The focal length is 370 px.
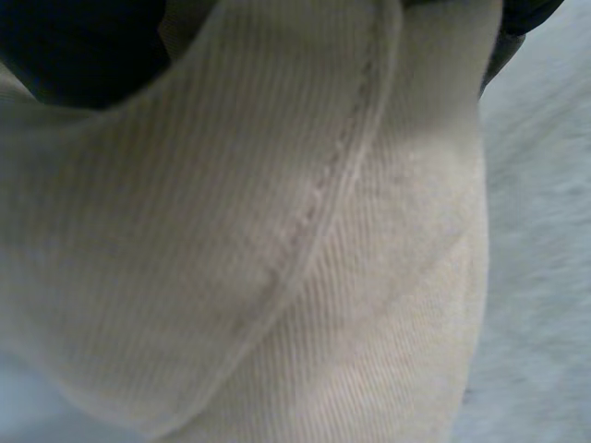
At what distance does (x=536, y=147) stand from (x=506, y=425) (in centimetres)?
36.2

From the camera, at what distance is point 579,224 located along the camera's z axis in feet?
1.488

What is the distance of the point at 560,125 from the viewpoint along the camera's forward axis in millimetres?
488

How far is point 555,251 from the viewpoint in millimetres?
458

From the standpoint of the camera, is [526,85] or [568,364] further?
[526,85]

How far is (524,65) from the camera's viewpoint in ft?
1.727

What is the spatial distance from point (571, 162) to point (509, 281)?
17.7cm

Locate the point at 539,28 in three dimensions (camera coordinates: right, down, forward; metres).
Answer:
(0.363, -0.280, 0.529)

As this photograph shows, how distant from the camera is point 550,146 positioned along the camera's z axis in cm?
48.7

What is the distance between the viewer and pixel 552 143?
19.18 inches

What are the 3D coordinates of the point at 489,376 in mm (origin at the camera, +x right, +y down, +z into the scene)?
(251, 200, 458)

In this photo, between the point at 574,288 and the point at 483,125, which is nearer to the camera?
the point at 574,288

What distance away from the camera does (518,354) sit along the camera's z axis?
450 millimetres

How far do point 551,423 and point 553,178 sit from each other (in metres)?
0.301

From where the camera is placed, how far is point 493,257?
48.7 cm

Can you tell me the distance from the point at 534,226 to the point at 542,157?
3.82 inches

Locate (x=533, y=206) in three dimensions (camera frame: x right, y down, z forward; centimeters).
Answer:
(32.1, -1.6, 48.1)

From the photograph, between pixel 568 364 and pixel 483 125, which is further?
pixel 483 125

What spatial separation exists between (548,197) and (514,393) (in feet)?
0.830

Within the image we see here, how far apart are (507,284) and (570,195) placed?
0.140 metres

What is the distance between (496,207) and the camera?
1.642 ft
